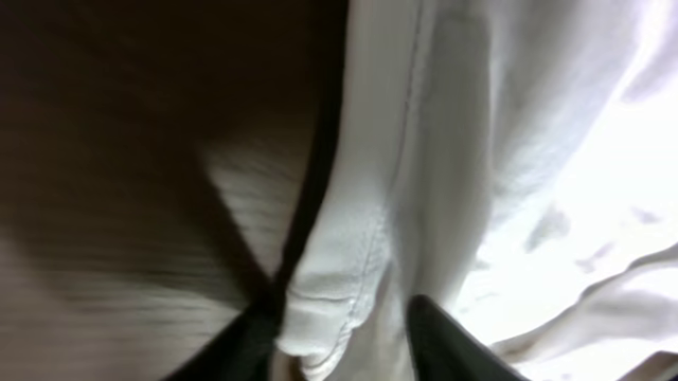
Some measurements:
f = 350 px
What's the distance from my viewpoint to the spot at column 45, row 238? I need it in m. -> 0.062 metres
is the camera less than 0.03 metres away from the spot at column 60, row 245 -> no
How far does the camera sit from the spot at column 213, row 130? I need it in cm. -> 6.1 centimetres
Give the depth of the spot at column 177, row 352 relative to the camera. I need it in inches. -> 3.7 inches
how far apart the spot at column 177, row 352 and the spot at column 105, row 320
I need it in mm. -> 24 millimetres
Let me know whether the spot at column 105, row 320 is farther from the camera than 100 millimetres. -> no
